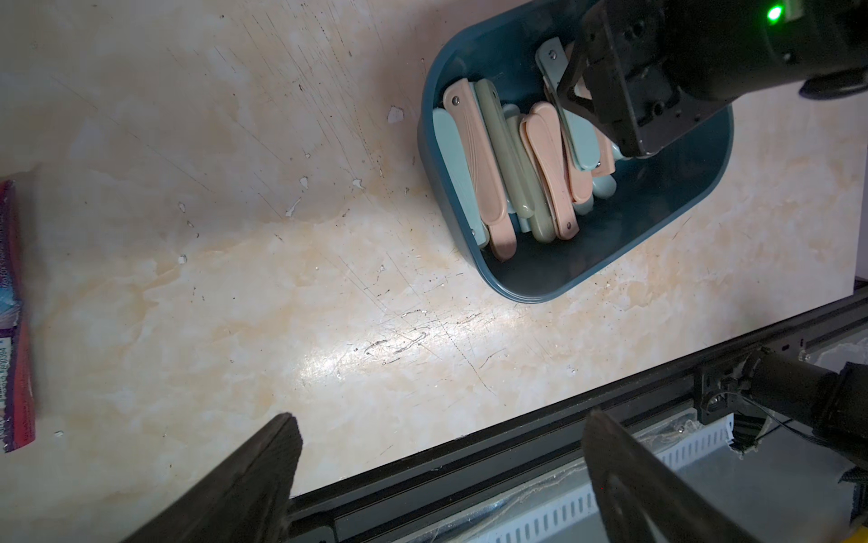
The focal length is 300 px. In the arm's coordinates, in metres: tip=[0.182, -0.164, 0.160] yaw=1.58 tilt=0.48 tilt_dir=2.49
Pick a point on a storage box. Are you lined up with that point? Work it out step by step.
Storage box: pixel (530, 290)
Going straight down, the gripper lands at: (377, 315)
Offset right in the picture ≈ 0.095 m
Offset up in the picture ≈ 0.023 m
Picture right, in the arm's axes = (cos(yaw), sin(yaw)) = (cos(1.58), sin(1.58)) = (-0.009, 1.000)
Picture up, in the arm's axes = (-sin(yaw), cos(yaw)) = (-1.000, -0.009)
Move = offset right · picture right + offset up · picture up = 0.095 · (-0.009, 1.000) + 0.023 · (-1.000, -0.009) = (-0.024, 0.095) m
New position = tip + move = (0.182, -0.164) + (-0.024, 0.095) = (0.158, -0.069) m
Length of the move = √((-0.024)² + 0.095²) = 0.098 m
Lined up (within 0.02 m)? 0.098 ≥ 0.02, so no
